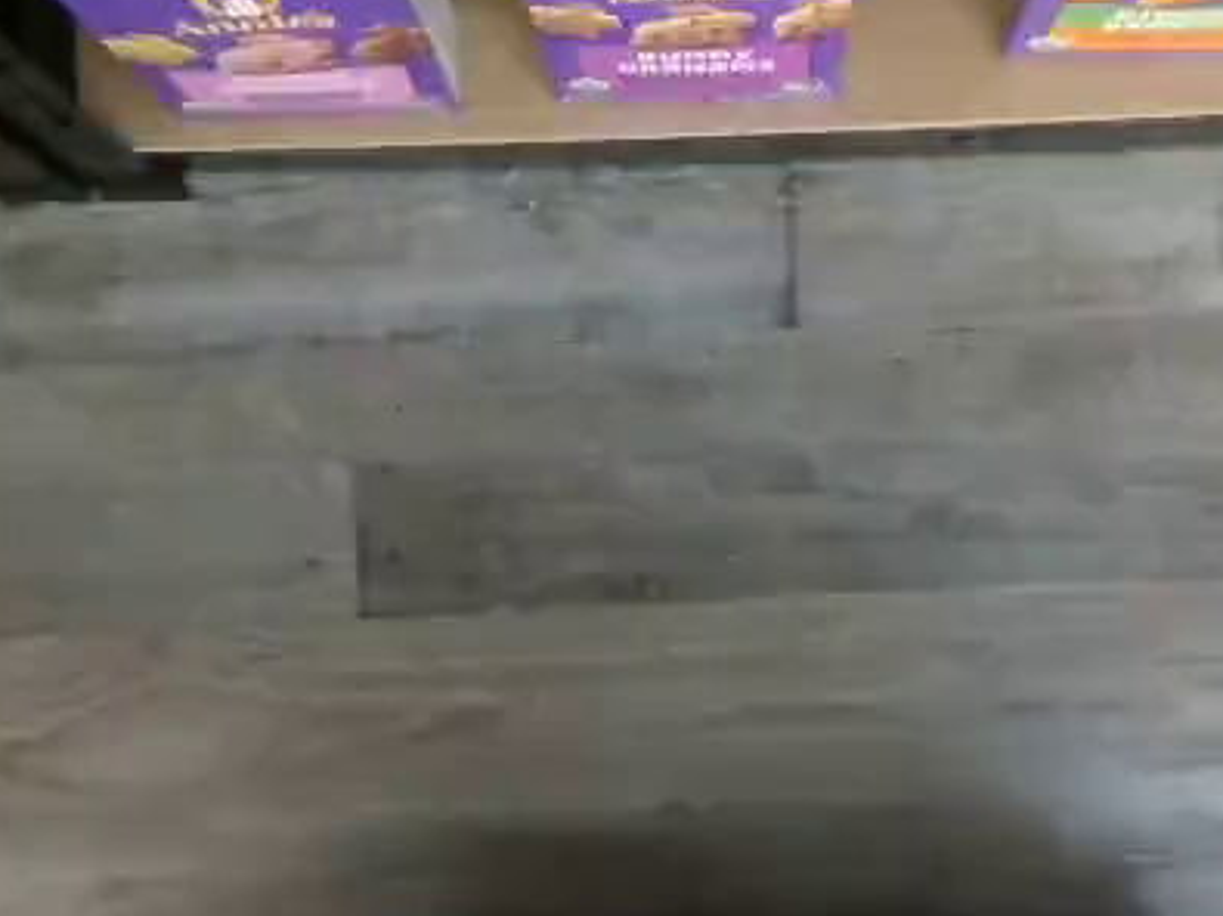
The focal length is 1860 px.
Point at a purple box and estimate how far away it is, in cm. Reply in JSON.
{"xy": [735, 13], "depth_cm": 79.9}
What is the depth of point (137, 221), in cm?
99.9
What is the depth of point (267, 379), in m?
0.995
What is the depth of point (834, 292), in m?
0.987
